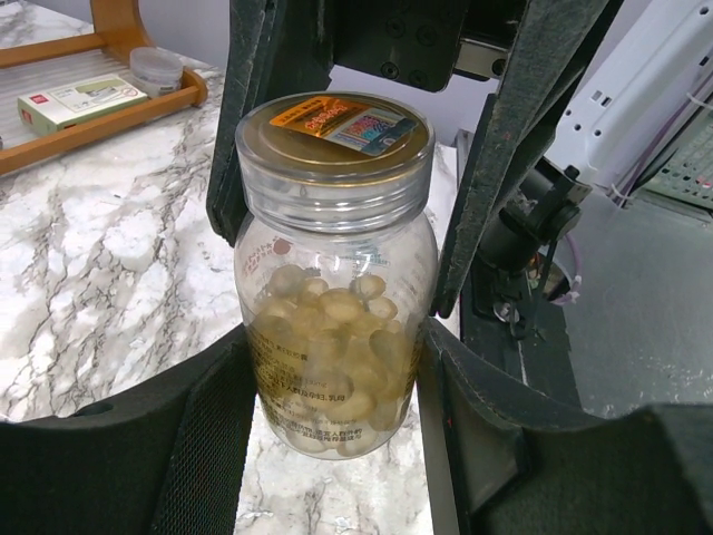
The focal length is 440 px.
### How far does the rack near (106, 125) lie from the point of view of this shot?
Roughly 47 cm.

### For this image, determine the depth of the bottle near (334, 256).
Roughly 9 cm.

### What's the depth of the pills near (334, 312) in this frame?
Looks like 10 cm.

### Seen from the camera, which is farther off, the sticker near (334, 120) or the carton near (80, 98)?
The carton is more distant.

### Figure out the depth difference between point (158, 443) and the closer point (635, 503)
3 cm more distance.

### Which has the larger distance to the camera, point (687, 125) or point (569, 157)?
Point (687, 125) lies farther out.

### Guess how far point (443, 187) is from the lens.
It's about 62 cm away.

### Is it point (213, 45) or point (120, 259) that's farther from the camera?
Probably point (213, 45).

